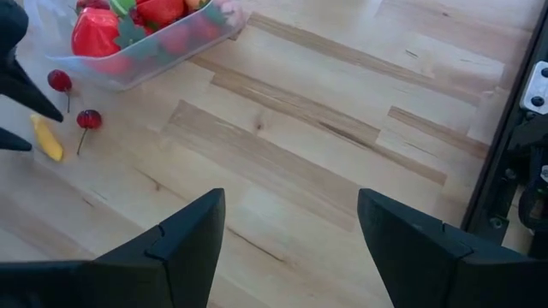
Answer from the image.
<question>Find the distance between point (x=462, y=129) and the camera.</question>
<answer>The image puts point (x=462, y=129) at a depth of 26.6 centimeters.</answer>
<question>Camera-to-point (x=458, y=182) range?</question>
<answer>The camera is separated from point (x=458, y=182) by 25.4 centimeters.</answer>
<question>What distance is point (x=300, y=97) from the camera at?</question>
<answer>The camera sees point (x=300, y=97) at a depth of 29.2 centimeters.</answer>
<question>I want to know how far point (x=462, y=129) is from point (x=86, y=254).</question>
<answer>The direct distance between point (x=462, y=129) and point (x=86, y=254) works out to 38.7 centimeters.</answer>
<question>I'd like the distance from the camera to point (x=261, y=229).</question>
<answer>The camera sees point (x=261, y=229) at a depth of 26.2 centimeters.</answer>
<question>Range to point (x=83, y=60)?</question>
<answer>Relative to the camera, point (x=83, y=60) sits at a depth of 26.3 centimeters.</answer>
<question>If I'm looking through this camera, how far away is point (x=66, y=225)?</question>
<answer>Point (x=66, y=225) lies at roughly 28.4 centimeters from the camera.</answer>
